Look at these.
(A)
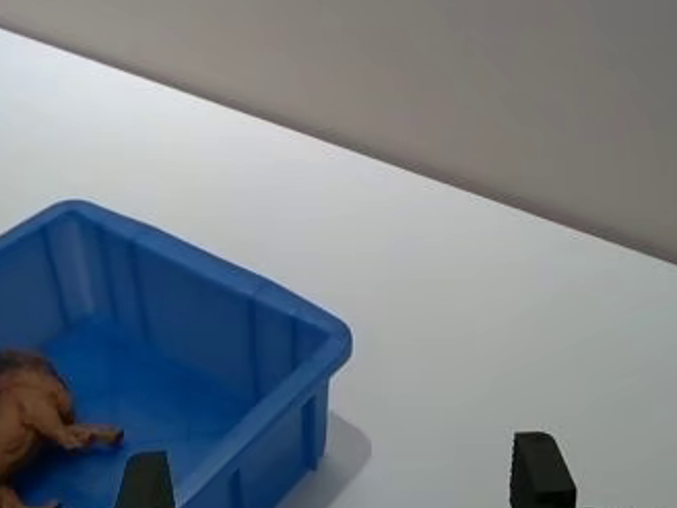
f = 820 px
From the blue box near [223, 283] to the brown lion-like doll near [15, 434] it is 4 inches.
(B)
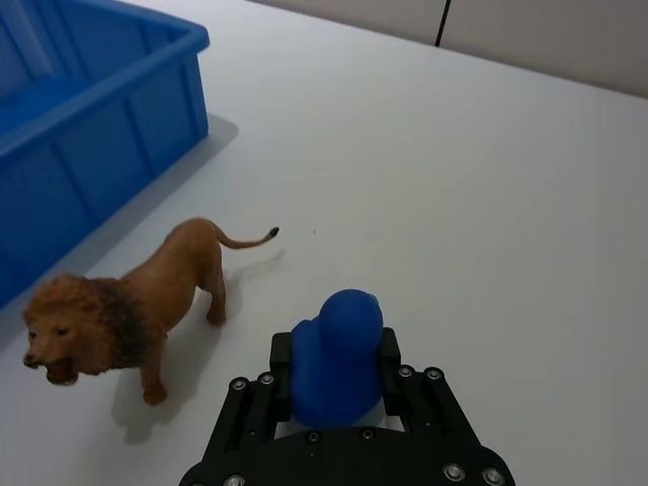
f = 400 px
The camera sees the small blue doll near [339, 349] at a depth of 6 inches.
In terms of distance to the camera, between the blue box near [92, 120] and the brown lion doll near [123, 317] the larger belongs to the blue box.
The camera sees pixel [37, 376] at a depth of 7 inches.
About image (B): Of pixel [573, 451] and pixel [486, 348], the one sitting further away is pixel [486, 348].
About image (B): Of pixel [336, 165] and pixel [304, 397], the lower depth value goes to pixel [304, 397].
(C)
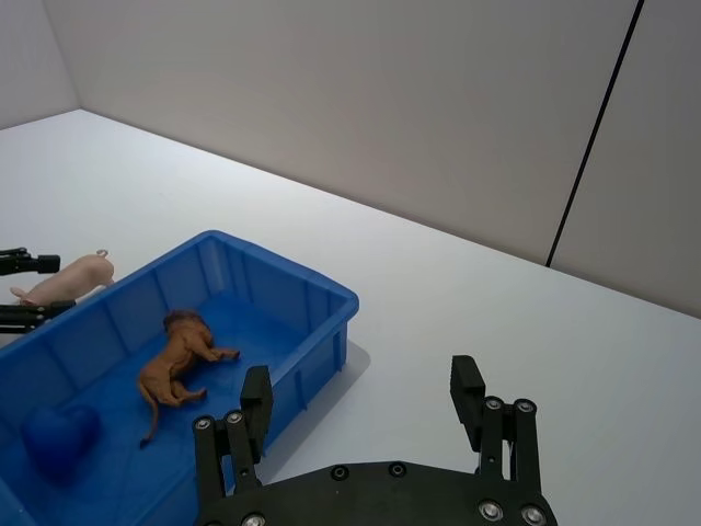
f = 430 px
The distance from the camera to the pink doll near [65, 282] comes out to 16 inches.
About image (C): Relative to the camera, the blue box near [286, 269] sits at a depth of 15 inches.
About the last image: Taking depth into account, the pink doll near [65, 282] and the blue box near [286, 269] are 8 inches apart.
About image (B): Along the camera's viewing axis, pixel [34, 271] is 8 inches out.
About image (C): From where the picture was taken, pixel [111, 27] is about 29 inches away.
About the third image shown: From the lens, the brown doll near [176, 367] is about 14 inches away.
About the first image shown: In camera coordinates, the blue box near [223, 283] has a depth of 14 inches.
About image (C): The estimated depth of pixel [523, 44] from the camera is 16 inches.
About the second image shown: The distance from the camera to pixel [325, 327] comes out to 6 inches.
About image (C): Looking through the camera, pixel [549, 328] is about 16 inches away.
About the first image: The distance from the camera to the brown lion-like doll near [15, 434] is 14 inches.
